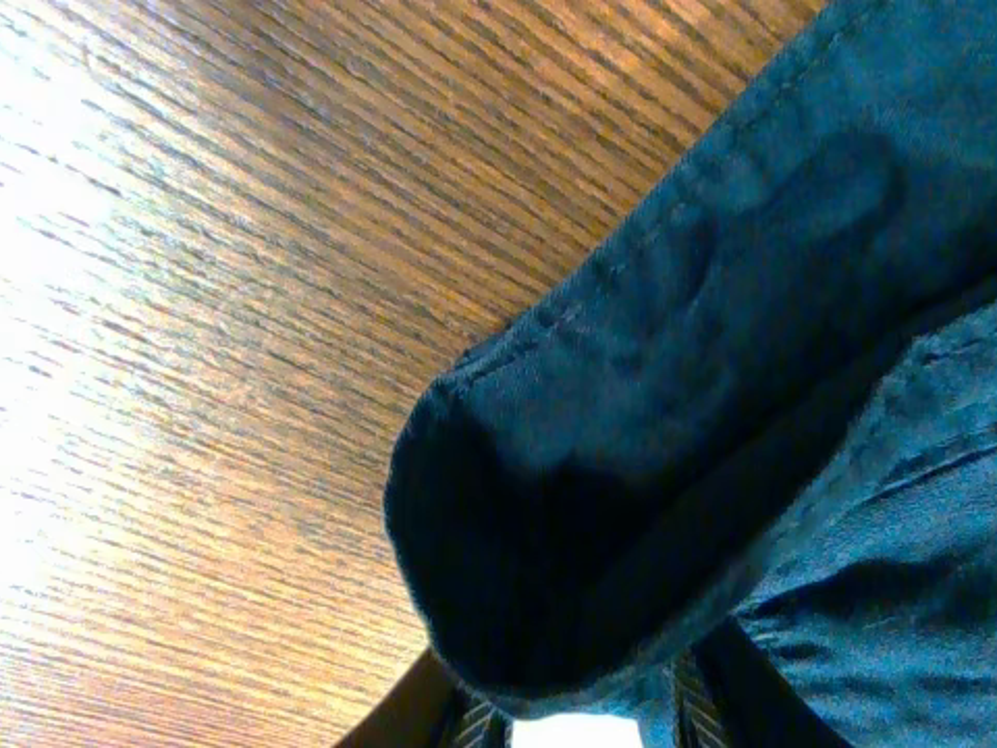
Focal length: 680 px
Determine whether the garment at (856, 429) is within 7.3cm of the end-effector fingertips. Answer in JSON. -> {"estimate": true}
